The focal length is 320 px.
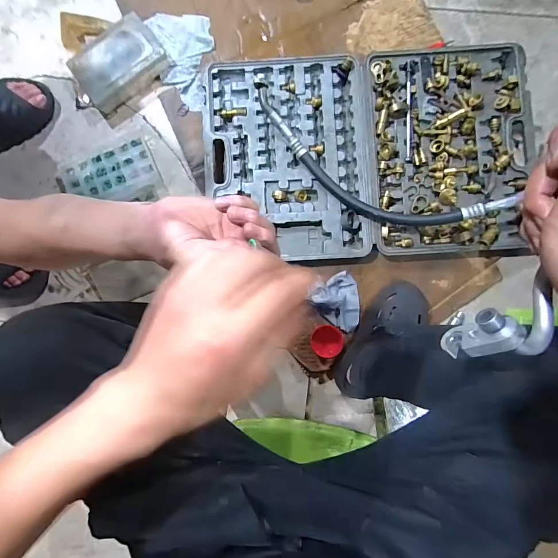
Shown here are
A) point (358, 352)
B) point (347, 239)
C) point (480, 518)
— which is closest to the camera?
point (480, 518)

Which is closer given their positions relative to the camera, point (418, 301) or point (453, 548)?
point (453, 548)

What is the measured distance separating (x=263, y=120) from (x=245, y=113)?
0.143 ft

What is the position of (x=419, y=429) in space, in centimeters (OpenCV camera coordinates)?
(15.6, 16.7, 35.9)

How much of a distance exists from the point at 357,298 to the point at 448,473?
42.5cm

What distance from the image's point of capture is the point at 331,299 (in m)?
0.681

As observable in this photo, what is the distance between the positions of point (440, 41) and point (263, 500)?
38.58 inches

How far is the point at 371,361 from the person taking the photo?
58.7cm

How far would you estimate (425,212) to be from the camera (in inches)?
27.08

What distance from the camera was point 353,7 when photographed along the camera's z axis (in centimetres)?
77.1

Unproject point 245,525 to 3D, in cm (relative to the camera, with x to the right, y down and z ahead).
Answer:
(-3.2, 23.8, 31.3)

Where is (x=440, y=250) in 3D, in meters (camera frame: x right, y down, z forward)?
(0.346, -0.062, 0.694)

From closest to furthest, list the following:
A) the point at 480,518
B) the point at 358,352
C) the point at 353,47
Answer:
1. the point at 480,518
2. the point at 358,352
3. the point at 353,47

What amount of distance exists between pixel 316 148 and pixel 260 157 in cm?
12.4

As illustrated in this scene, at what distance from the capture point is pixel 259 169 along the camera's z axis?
2.322 ft

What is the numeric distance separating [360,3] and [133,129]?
616mm

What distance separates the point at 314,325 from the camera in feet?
2.390

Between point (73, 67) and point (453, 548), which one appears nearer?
point (453, 548)

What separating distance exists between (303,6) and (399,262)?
0.646 meters

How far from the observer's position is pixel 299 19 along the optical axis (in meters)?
0.759

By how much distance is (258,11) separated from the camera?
77.1 cm

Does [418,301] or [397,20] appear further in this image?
[397,20]

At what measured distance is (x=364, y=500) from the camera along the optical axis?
1.101ft
